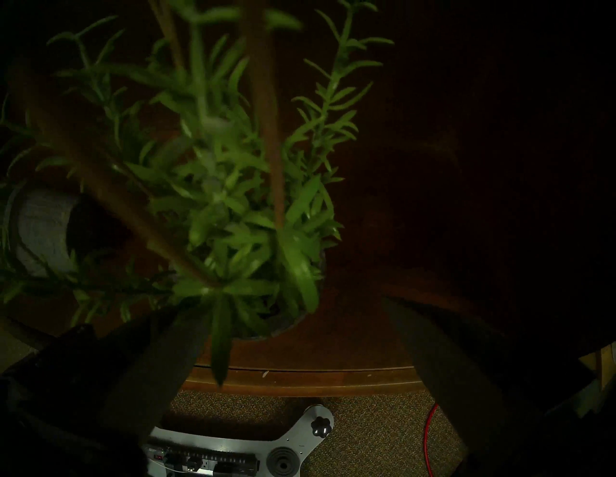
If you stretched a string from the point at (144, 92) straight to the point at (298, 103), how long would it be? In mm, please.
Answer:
197 mm
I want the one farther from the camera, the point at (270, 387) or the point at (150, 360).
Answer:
the point at (270, 387)
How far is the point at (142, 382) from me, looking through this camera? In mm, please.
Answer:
58 mm
